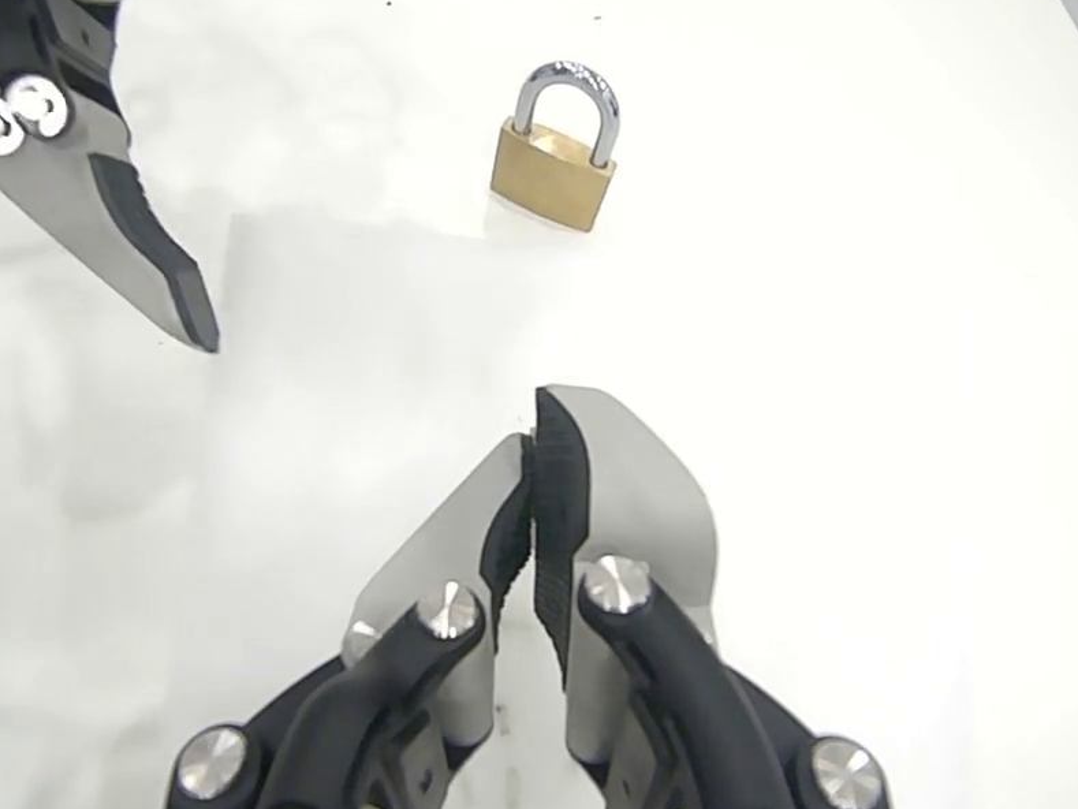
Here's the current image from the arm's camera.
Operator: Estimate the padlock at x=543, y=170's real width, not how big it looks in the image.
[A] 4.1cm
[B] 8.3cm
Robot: A
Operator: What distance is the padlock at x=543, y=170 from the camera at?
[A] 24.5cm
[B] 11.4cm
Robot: A
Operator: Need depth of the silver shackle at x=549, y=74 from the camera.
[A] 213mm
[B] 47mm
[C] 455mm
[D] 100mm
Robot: A
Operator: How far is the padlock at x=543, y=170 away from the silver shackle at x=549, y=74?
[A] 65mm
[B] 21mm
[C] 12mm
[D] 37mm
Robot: D
